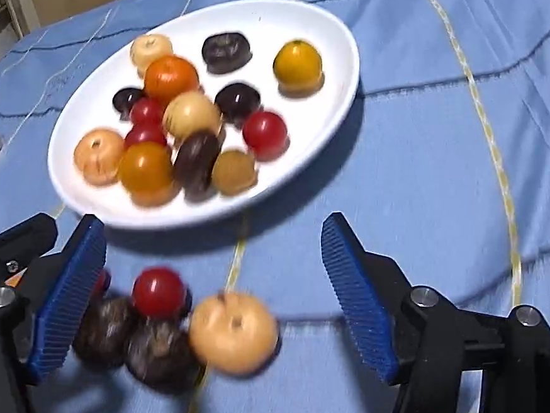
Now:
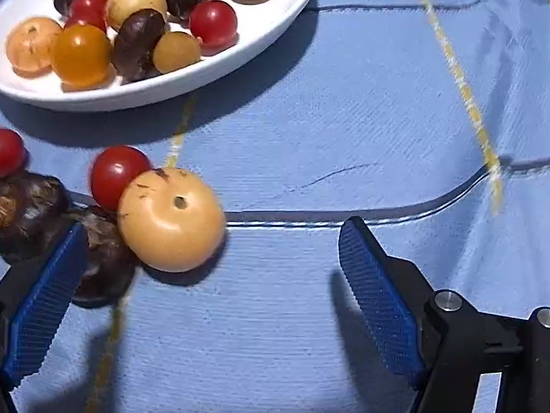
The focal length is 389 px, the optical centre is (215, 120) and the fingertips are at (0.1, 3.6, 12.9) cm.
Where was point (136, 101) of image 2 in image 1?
[199, 220]
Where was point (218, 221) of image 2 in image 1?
[273, 333]
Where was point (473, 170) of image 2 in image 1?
[501, 269]
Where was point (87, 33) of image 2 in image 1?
[149, 153]
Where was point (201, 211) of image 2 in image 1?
[258, 326]
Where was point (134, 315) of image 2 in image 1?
[205, 405]
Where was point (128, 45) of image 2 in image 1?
[188, 167]
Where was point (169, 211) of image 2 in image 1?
[230, 328]
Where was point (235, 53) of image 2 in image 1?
[288, 167]
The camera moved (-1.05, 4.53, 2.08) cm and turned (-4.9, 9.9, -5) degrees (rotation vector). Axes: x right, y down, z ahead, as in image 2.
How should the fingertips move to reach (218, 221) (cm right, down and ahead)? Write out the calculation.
In image 1: (273, 333)
Lens distortion: too large to triangulate
Estimated depth: about 14.3 cm
Right of the camera = (x - centre x) * depth / focal length = (218 - 215) * 14.3 / 389 = 0.1 cm
Down from the camera = (y - centre y) * depth / focal length = (221 - 120) * 14.3 / 389 = 3.7 cm
From the fingertips = (right, down, depth) - fingertips = (0.1, 3.7, 14.3) - (0.1, 3.6, 12.9) = (0.0, 0.1, 1.4) cm
Would closing now pinch that exact spot? maybe
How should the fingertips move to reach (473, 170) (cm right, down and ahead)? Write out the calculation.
In image 1: (501, 269)
Lens distortion: too large to triangulate
Estimated depth: about 14.1 cm
Right of the camera: about 11.3 cm
Down from the camera: about 2.2 cm
From the fingertips = (right, down, depth) - fingertips = (11.3, 2.2, 14.1) - (0.1, 3.6, 12.9) = (11.2, -1.4, 1.2) cm
Would closing now pinch that exact spot? no
